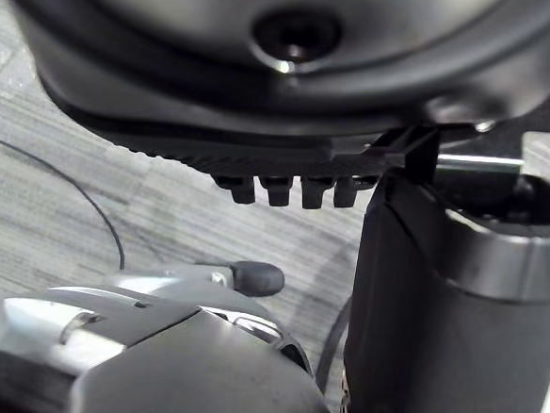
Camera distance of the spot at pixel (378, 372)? Approximately 5.7 centimeters
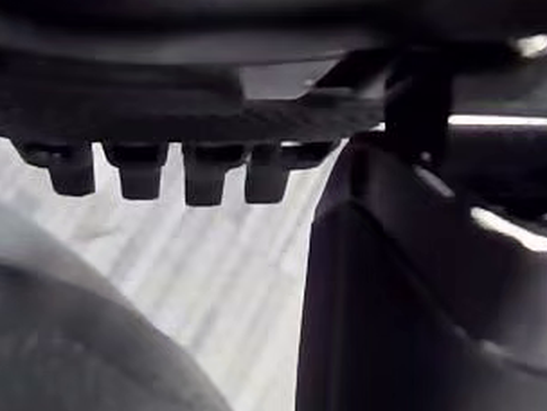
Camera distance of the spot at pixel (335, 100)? Approximately 6.8 centimeters
